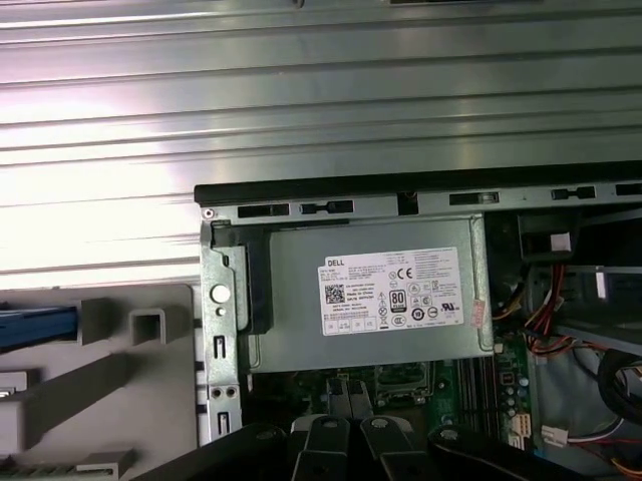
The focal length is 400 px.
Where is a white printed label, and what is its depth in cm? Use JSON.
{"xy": [406, 290], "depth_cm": 21.6}
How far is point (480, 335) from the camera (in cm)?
21.6
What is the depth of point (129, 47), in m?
0.382
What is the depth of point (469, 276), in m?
0.217
